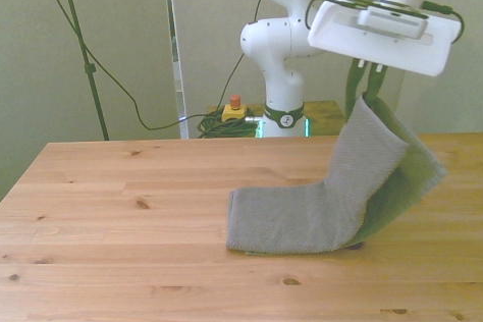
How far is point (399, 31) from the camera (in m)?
0.566
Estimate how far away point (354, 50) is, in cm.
58.3
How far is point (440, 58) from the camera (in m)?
0.565
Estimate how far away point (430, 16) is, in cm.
55.4
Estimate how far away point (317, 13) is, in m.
0.573
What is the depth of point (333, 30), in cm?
57.9
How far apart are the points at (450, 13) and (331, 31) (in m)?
0.163
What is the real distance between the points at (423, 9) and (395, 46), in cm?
6.2
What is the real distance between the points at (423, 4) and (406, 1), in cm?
3.9
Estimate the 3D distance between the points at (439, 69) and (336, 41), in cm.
15.2
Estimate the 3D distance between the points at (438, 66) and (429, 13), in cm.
7.5
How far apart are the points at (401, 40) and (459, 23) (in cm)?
8.1
